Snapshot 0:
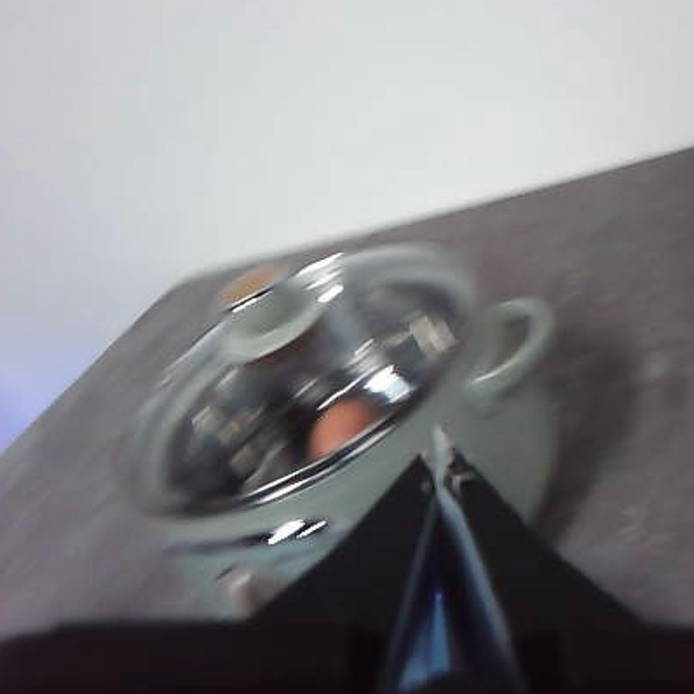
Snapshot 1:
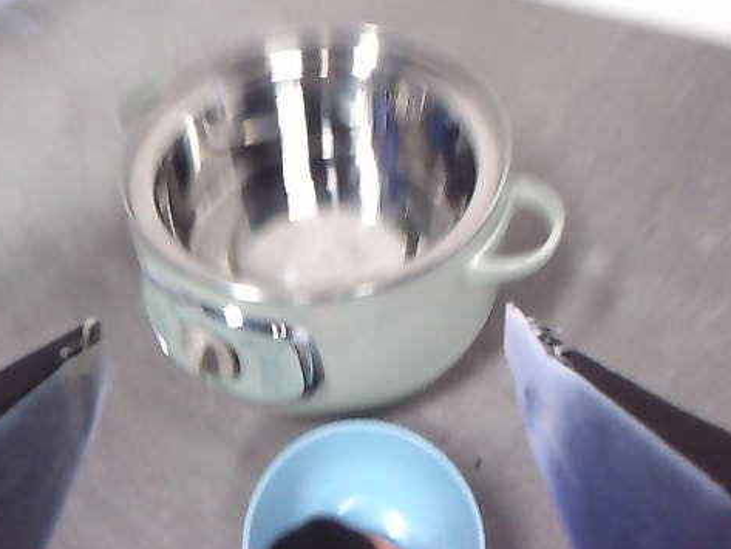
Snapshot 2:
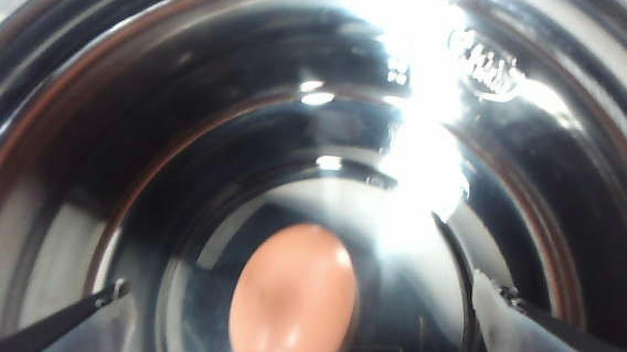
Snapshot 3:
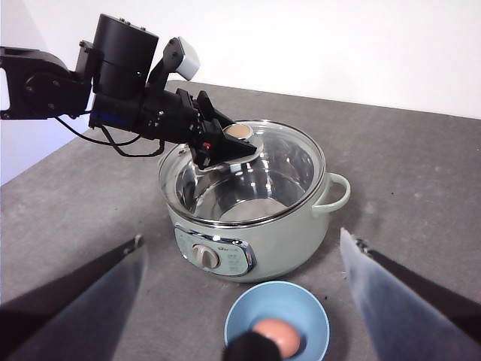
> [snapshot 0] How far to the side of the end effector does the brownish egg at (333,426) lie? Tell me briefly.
For the brownish egg at (333,426): 6.6 centimetres left.
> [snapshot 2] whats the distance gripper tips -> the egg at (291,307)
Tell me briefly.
Around 4.0 centimetres, I'd say.
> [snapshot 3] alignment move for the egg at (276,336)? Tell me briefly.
That's 3.6 centimetres right and 24.1 centimetres down.
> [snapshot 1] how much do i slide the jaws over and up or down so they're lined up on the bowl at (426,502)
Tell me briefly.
6.3 centimetres right and 22.0 centimetres down, roughly.
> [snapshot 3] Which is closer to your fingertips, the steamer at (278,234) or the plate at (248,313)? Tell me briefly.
Nearer: the steamer
